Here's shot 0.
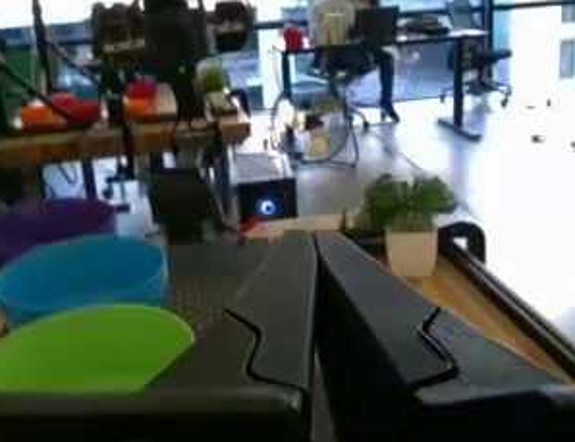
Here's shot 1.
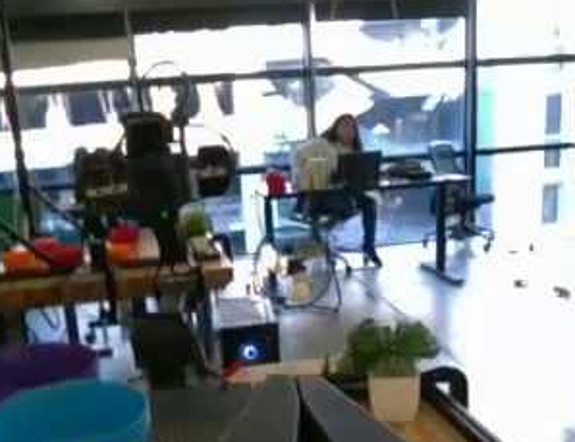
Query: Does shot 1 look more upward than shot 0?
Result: yes
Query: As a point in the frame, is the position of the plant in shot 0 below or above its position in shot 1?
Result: above
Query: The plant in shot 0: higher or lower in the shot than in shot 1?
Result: higher
